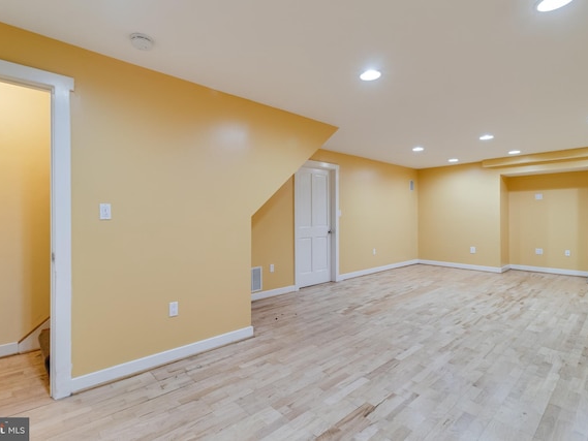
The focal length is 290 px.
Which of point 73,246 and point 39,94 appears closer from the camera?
point 73,246

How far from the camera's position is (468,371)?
2.38m

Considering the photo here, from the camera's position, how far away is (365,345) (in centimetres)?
284

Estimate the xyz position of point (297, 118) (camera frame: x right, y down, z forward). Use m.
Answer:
(0.03, -1.20, 3.39)

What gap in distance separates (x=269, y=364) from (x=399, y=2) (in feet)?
8.81

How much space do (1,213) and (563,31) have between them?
14.8ft

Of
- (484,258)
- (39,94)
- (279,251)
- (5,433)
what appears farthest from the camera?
(484,258)

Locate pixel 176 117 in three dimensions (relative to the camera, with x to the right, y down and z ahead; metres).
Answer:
(-1.01, -0.89, 2.46)

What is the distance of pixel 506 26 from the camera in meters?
1.83

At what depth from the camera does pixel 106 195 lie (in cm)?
214

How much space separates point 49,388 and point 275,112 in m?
3.07

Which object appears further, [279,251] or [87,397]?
[279,251]

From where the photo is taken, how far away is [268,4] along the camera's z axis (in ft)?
5.33

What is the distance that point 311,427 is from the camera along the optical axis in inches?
68.1

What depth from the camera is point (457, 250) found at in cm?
680

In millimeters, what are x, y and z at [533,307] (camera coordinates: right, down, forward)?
(3241, 1174, 3998)

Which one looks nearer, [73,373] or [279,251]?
[73,373]

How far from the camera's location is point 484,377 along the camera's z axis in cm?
229

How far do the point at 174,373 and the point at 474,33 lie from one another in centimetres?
324

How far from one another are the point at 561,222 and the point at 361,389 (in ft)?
21.0

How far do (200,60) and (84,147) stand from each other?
1064mm

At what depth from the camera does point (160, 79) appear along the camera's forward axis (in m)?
2.38

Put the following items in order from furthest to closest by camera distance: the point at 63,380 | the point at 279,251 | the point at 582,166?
1. the point at 582,166
2. the point at 279,251
3. the point at 63,380
